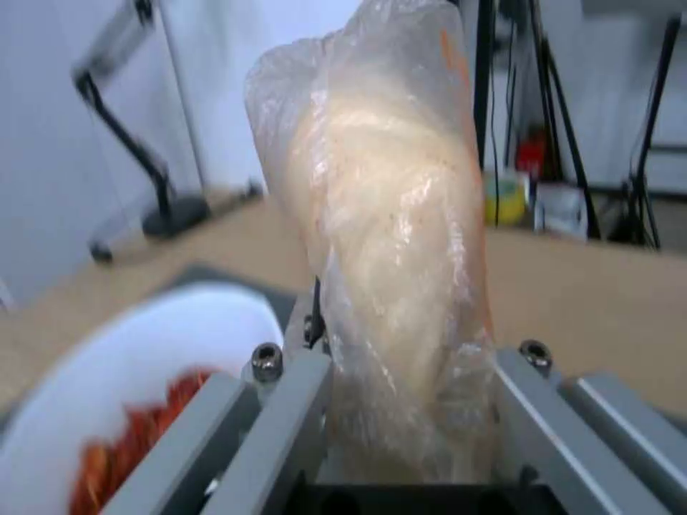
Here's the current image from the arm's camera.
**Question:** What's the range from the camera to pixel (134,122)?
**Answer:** 922 mm

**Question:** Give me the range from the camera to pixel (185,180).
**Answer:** 929 mm

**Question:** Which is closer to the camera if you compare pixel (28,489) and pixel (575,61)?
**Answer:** Pixel (28,489)

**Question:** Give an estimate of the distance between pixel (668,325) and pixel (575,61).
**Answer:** 2397 mm

